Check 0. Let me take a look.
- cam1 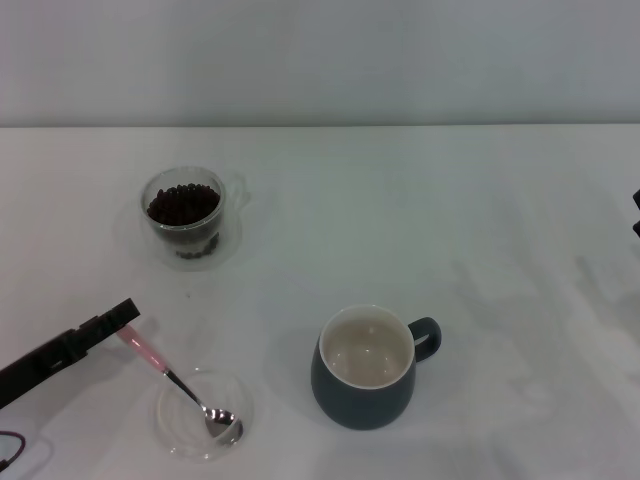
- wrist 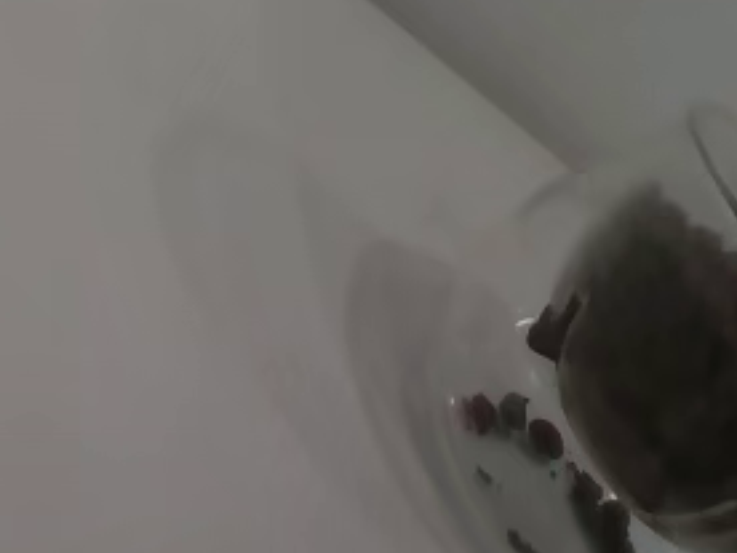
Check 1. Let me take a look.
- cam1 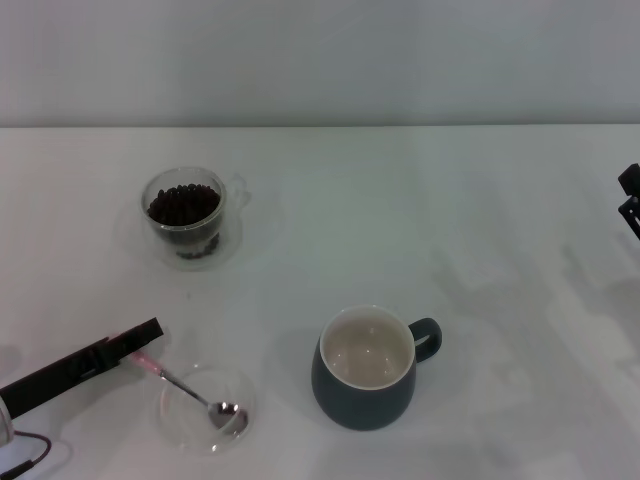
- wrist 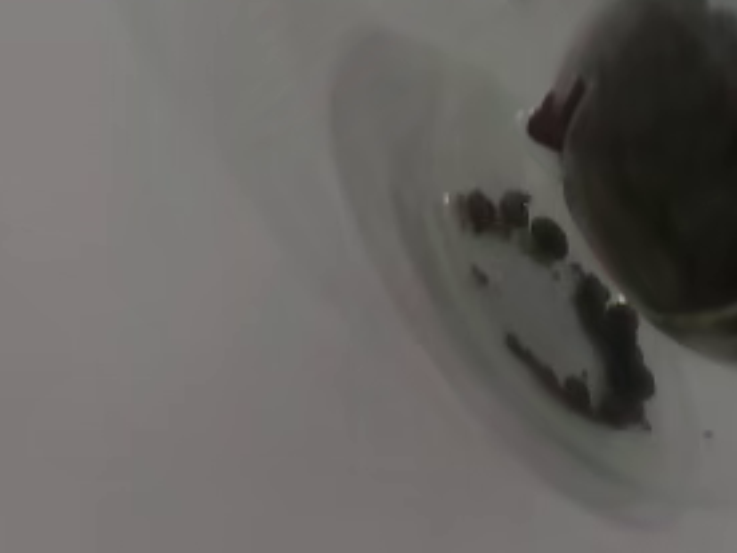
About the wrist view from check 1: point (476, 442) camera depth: 249 mm
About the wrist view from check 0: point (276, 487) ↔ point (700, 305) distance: 78 mm
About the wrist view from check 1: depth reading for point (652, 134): 251 mm
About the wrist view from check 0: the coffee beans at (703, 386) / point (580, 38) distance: 230 mm
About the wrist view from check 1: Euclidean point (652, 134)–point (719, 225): 17 mm
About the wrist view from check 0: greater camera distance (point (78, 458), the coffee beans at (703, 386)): The coffee beans at (703, 386)
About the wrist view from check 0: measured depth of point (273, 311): 288 mm
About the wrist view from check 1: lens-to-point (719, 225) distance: 249 mm
